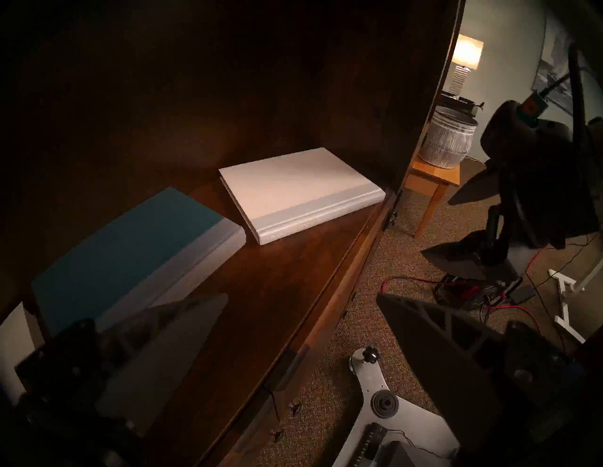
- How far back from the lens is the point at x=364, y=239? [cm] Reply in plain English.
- I'd estimate 35.4 cm.
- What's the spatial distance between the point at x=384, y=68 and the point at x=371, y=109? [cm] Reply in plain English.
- Looks like 7.4 cm.
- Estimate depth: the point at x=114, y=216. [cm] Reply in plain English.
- The point at x=114, y=216 sits about 28.4 cm away.
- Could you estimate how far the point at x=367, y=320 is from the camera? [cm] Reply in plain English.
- Estimated at 105.0 cm.
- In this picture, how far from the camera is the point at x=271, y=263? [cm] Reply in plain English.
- Close to 29.8 cm.
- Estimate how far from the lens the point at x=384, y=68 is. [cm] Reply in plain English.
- It's roughly 34.9 cm from the lens.
